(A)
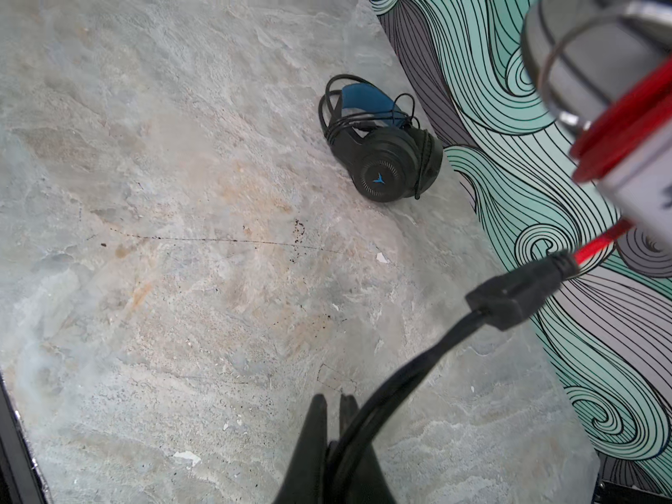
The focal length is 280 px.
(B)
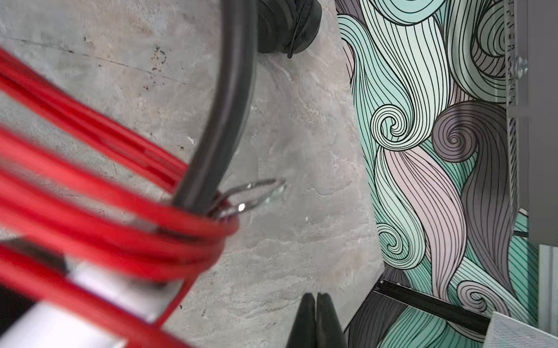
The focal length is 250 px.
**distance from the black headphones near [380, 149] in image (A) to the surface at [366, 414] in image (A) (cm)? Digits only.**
35.1

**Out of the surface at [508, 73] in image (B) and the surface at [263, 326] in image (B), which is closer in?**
surface at [508, 73] in image (B)

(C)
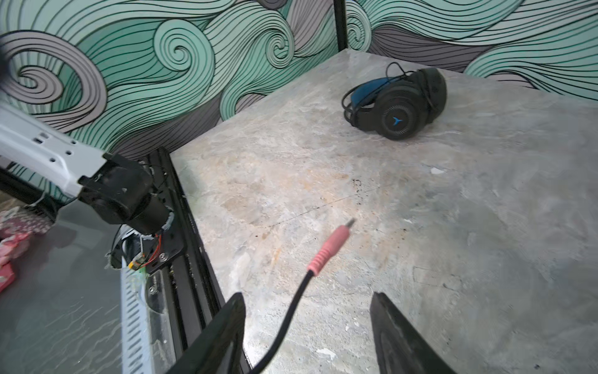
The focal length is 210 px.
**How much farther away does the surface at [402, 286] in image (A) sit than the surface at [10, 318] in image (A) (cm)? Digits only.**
22.8

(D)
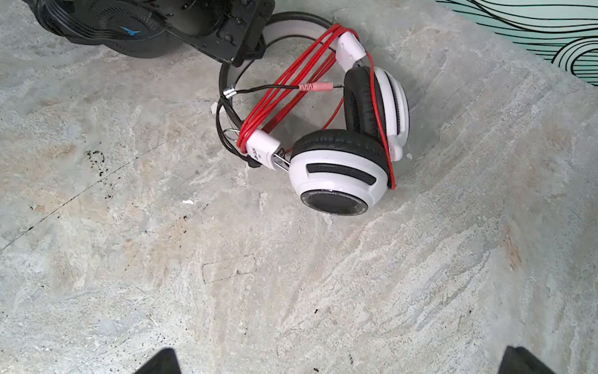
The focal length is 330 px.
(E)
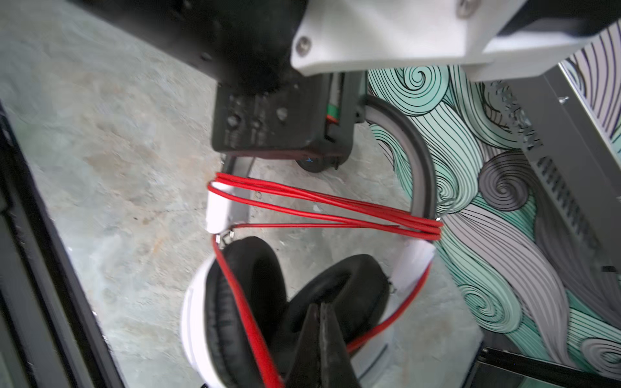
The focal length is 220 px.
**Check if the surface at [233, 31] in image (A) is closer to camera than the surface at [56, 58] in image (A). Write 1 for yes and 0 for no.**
0

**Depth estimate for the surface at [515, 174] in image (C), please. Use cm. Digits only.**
33.7

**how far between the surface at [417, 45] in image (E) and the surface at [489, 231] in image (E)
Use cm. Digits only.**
66.0

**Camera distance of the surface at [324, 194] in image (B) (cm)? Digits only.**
57.0

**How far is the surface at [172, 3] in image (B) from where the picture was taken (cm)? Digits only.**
35.7

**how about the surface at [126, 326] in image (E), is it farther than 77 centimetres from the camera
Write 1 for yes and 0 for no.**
0

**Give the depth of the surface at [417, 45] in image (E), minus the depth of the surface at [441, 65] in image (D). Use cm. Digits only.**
-38.3

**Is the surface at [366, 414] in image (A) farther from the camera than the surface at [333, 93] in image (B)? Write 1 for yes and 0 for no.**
0

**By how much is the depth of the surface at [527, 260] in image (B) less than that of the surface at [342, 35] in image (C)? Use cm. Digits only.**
32.5

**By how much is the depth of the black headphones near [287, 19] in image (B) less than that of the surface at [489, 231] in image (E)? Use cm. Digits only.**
20.9

